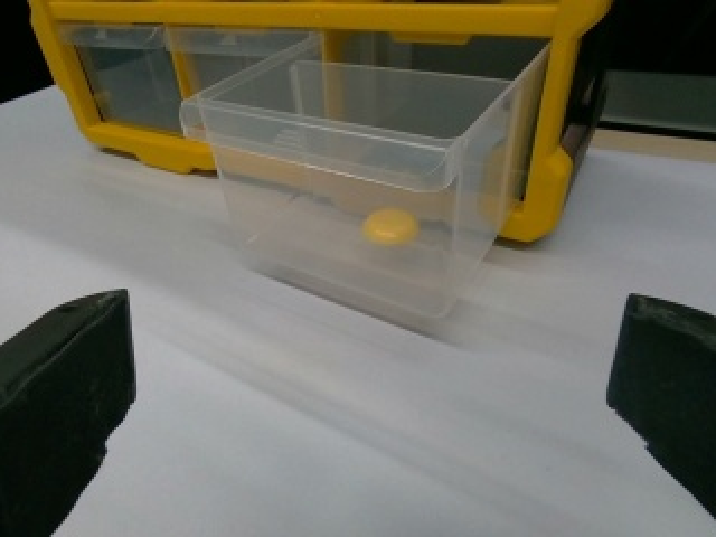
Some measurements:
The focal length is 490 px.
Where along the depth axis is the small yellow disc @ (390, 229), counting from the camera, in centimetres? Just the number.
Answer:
18
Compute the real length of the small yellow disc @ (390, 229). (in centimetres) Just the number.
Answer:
2
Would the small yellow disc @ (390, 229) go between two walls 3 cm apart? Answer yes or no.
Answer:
Yes.
